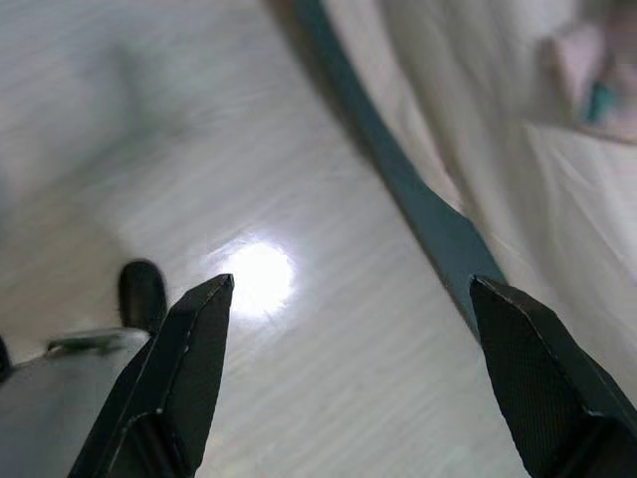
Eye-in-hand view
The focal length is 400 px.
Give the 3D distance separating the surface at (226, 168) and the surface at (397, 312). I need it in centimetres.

38.0

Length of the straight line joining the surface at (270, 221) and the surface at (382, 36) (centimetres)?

34.0

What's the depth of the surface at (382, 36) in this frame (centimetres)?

36.2

